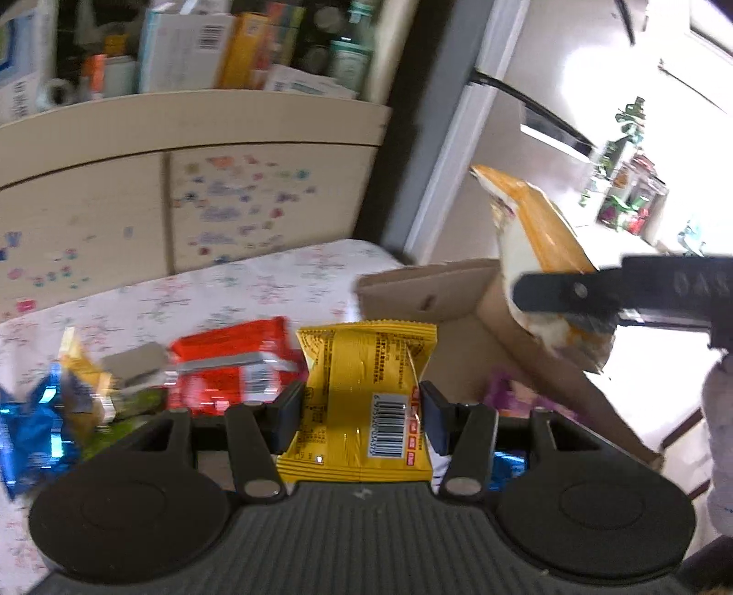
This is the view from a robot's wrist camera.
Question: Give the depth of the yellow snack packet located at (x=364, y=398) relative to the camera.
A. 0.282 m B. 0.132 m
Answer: B

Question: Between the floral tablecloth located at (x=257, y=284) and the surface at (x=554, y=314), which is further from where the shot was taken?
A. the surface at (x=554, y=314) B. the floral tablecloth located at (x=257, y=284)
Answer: B

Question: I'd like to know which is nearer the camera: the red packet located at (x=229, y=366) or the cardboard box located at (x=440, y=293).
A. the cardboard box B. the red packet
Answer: B

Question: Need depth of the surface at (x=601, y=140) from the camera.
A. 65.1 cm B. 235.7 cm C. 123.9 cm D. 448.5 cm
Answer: A

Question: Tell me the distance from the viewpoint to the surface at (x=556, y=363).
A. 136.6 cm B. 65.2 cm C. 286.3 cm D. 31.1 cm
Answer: D

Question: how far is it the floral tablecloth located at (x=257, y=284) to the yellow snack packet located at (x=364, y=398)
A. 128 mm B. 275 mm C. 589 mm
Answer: B

